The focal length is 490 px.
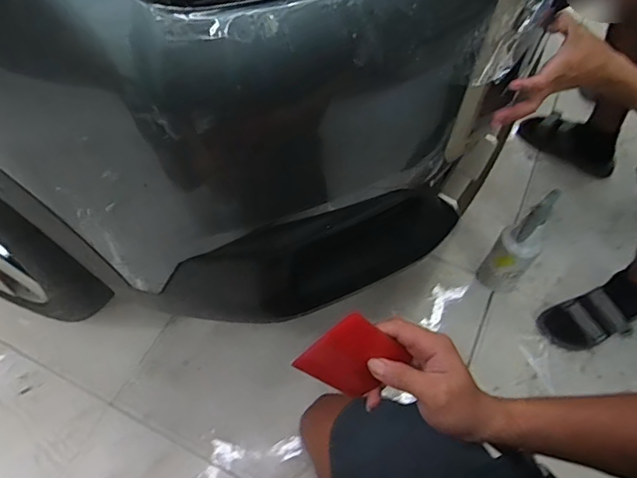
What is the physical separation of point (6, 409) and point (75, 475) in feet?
0.702

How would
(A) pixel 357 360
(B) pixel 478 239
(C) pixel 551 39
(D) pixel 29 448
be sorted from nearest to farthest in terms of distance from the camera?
(A) pixel 357 360, (C) pixel 551 39, (D) pixel 29 448, (B) pixel 478 239

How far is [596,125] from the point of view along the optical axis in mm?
1158

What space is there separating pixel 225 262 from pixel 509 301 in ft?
2.278

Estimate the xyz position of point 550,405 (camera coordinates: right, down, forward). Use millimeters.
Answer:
(214, 153, 456)

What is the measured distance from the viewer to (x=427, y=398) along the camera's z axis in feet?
1.401

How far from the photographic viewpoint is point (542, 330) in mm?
1013

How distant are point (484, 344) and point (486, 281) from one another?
0.134 meters

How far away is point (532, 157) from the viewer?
1.291 meters

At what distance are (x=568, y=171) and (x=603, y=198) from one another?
0.348ft

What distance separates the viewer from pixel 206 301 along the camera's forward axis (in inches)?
26.74

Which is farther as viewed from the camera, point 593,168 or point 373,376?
point 593,168

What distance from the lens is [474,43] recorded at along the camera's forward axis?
47.5cm

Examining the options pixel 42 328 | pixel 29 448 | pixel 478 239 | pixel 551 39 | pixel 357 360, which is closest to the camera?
pixel 357 360

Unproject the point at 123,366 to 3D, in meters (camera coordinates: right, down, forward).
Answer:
(-0.401, 0.261, 1.006)

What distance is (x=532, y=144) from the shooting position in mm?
1305

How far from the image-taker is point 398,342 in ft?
1.495

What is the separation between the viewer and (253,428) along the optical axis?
92.5cm

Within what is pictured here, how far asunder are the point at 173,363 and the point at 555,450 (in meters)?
0.774

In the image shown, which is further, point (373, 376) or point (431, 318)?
point (431, 318)

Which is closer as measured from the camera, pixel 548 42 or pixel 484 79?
pixel 484 79

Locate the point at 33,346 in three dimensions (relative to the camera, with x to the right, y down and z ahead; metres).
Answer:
(-0.585, 0.220, 1.003)

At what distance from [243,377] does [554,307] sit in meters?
0.638
